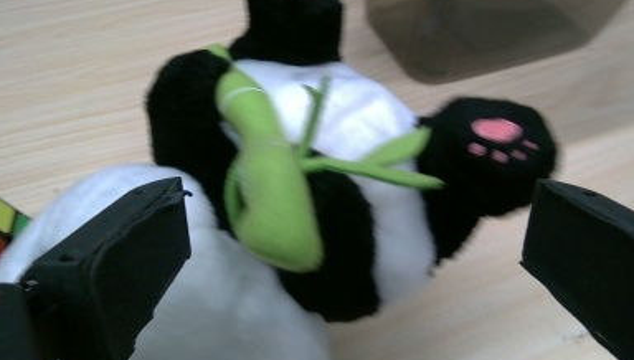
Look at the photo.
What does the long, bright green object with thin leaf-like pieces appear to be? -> Plush bamboo stalk
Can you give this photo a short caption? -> Stuffed panda between gripper jaws
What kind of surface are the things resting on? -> Light wood-grain surface
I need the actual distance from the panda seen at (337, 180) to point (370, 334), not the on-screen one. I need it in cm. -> About 11.9 cm
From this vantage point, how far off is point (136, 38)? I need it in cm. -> About 33.9 cm
